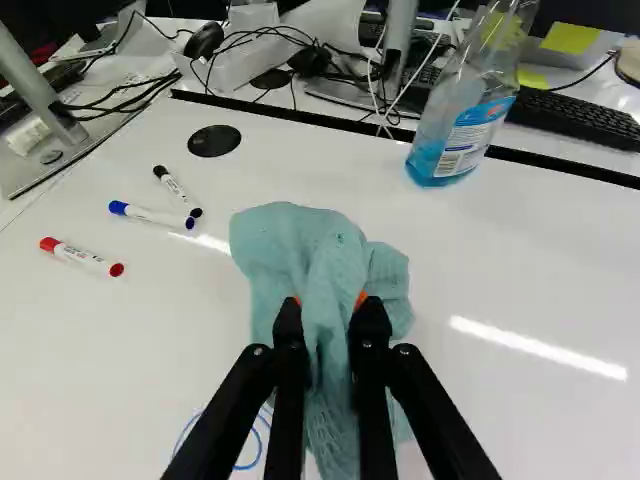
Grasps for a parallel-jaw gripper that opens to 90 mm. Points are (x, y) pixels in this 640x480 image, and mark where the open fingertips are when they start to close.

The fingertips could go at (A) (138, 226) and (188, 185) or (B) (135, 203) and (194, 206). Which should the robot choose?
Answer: A

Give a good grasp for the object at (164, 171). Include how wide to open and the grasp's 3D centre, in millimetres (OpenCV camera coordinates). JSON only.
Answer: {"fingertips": [[140, 227], [189, 184]], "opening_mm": 90, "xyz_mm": [-225, -62, 330]}

